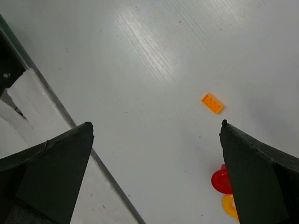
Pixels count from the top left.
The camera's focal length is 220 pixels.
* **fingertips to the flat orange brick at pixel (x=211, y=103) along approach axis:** 13.2 cm
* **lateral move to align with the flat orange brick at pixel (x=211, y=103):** right 7.8 cm
